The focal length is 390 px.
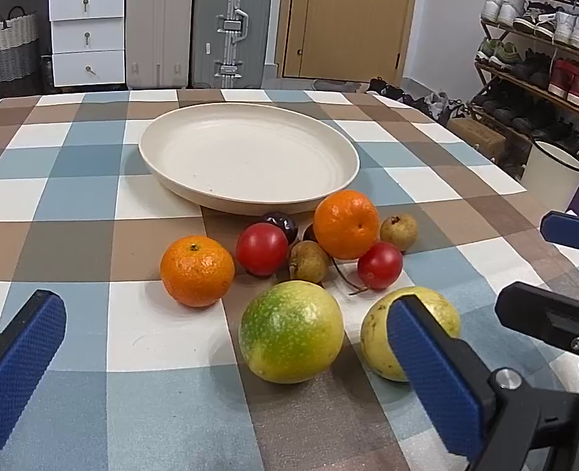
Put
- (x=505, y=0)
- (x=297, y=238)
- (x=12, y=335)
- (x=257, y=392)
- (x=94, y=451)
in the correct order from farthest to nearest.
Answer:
(x=505, y=0), (x=297, y=238), (x=257, y=392), (x=94, y=451), (x=12, y=335)

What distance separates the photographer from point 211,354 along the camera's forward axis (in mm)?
196

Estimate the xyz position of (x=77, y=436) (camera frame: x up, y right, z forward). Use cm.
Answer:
(-9.6, -9.0, 14.0)

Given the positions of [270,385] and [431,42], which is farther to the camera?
[431,42]

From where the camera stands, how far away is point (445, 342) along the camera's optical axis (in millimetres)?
89

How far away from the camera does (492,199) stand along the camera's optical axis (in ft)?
1.320

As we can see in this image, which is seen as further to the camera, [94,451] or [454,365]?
[94,451]

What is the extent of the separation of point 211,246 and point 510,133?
1.827 m

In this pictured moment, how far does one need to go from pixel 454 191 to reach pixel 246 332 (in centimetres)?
31.7

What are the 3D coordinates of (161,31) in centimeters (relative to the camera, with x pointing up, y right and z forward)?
(111.4, -67.9, 181.5)

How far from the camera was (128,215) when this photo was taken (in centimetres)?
27.4

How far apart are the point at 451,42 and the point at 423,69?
421mm

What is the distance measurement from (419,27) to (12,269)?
3.348m

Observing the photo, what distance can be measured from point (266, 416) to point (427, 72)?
3.174m

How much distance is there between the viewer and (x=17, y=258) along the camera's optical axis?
0.691 ft

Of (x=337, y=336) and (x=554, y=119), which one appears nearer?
(x=337, y=336)

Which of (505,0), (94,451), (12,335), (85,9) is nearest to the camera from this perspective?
(12,335)

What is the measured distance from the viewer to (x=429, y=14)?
102.78 inches

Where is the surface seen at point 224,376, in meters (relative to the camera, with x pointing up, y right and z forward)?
(-0.073, -0.031, 0.187)

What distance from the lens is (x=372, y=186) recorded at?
0.375 metres

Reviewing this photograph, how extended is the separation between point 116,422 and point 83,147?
0.953 feet

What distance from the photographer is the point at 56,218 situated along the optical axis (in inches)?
9.88

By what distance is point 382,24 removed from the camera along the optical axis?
8.794 ft
